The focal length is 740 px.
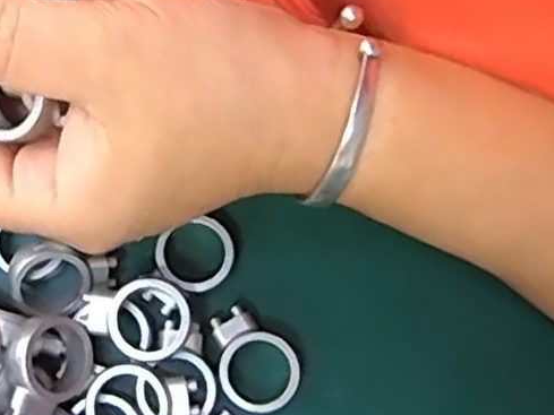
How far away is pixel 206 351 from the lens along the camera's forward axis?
238 mm

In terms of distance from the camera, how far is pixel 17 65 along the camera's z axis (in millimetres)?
168

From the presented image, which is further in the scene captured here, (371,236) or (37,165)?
(371,236)

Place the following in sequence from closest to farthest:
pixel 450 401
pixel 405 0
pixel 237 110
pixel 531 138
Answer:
pixel 237 110, pixel 531 138, pixel 405 0, pixel 450 401

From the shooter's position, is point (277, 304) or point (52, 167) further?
point (277, 304)

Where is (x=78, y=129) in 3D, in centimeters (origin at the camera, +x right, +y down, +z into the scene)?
(-4.9, -1.9, 17.8)

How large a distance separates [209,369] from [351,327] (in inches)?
1.90

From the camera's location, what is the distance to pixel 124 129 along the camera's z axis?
0.173 m

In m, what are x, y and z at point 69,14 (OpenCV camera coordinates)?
(-0.048, -0.045, 0.169)

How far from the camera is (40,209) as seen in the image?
0.590 feet

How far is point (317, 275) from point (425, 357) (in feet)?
0.149

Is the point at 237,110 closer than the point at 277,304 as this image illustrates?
Yes

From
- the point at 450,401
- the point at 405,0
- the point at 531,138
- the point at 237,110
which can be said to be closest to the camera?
the point at 237,110

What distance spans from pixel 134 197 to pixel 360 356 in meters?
0.104

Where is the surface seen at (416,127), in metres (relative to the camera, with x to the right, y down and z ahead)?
(0.033, -0.019, 0.188)

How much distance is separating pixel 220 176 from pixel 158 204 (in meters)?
0.017

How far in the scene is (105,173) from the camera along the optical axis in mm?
175

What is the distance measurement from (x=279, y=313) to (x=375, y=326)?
0.032 meters

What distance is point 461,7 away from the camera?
0.199 meters

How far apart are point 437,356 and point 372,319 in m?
0.026

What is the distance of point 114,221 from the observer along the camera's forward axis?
182 millimetres

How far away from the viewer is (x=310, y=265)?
0.244 m

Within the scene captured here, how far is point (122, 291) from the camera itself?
226mm
